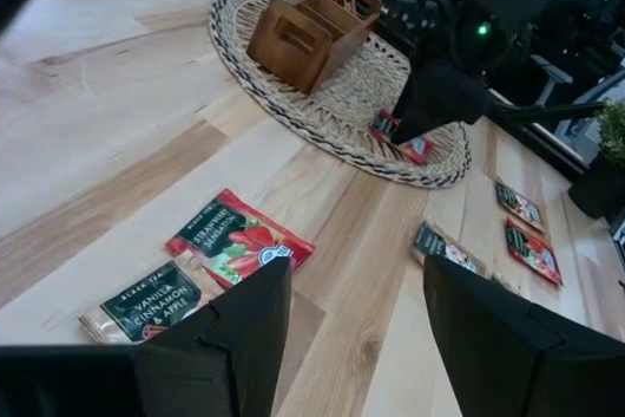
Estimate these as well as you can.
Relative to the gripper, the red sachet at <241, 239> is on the left.
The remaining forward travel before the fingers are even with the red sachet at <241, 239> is 13 cm.
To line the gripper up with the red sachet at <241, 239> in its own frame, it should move 7 cm left and 5 cm down.
